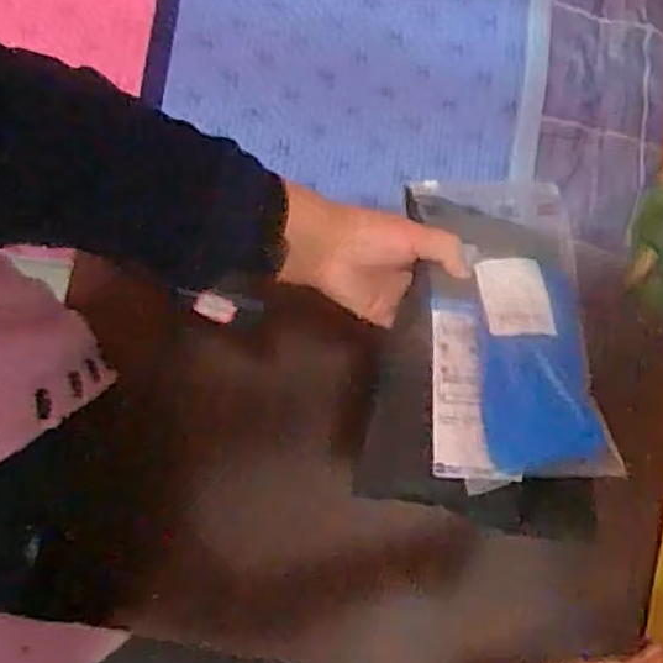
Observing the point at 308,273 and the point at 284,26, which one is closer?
the point at 308,273

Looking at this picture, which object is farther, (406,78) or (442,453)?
(406,78)

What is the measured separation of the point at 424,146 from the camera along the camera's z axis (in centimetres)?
95.4

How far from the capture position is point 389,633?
0.79m

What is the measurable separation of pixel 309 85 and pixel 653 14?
0.46 metres

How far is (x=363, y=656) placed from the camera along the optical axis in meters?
0.77

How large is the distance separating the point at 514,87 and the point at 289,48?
0.28 m

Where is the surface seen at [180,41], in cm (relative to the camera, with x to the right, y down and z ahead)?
(-18.5, -35.7, 97.1)

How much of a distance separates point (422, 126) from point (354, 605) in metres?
0.56

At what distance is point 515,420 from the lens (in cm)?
55.9

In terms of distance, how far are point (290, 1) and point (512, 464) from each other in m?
0.70

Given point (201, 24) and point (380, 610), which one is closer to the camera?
point (380, 610)

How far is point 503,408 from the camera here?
56.0 centimetres

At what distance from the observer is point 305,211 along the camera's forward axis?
1.808ft

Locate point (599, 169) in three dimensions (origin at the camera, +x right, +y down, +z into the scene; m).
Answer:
(0.321, -0.194, 0.932)

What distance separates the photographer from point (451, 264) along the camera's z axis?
0.59 metres

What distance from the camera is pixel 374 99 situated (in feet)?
3.18

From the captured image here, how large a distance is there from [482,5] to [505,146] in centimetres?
19.2

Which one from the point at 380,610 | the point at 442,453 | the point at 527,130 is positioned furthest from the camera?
the point at 527,130

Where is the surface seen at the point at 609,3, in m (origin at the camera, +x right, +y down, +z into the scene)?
(0.353, -0.417, 0.988)

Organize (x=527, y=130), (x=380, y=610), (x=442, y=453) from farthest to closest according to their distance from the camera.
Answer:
(x=527, y=130)
(x=380, y=610)
(x=442, y=453)

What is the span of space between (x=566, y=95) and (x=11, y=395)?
2.558ft

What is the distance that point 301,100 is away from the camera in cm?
97.4
